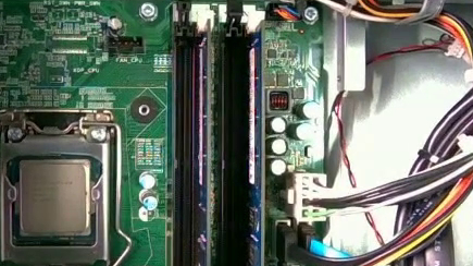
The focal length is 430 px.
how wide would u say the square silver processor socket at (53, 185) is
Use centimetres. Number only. 3
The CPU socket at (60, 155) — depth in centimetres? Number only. 18
